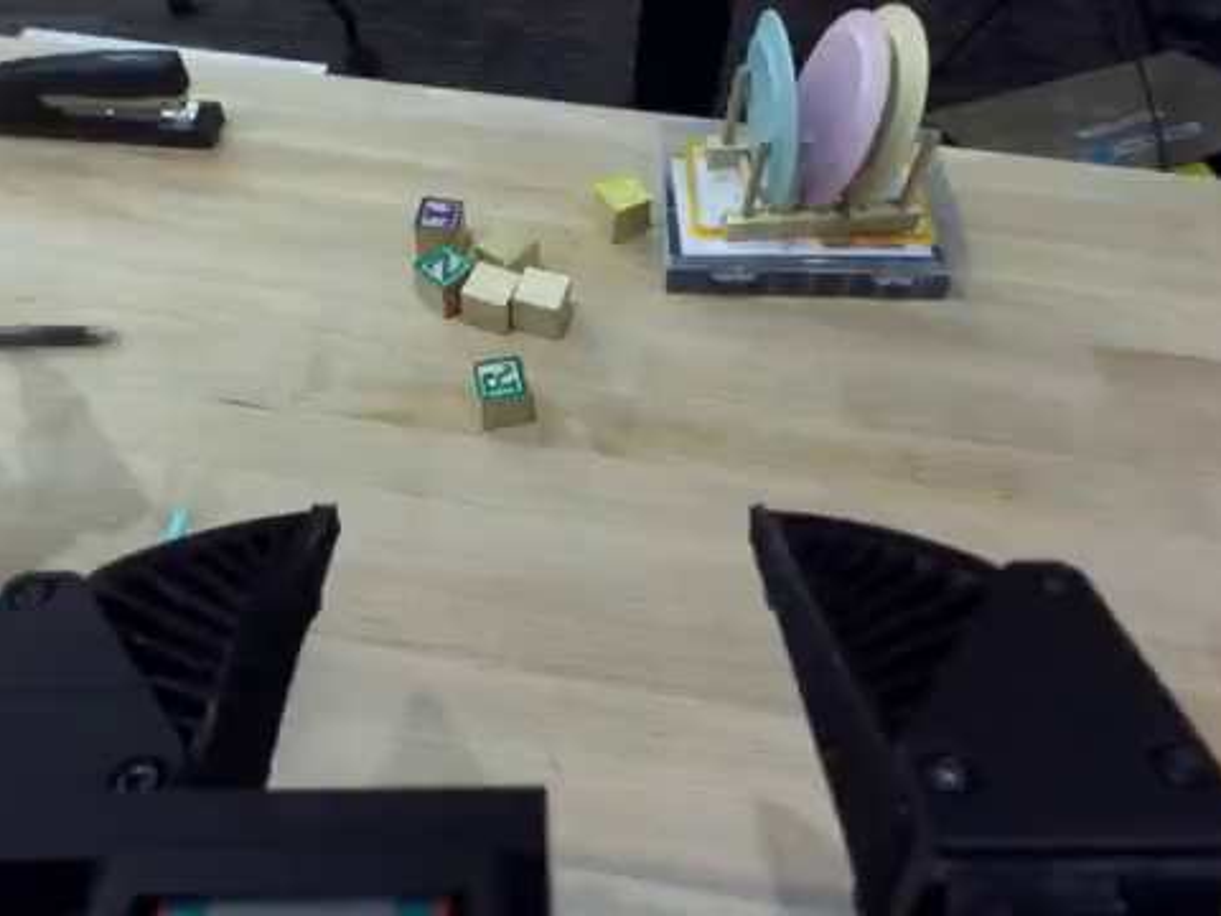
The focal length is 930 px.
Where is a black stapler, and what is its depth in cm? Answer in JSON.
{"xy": [97, 97], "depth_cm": 67.2}
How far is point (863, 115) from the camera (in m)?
0.526
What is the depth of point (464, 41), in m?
2.287
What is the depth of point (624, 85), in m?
2.208
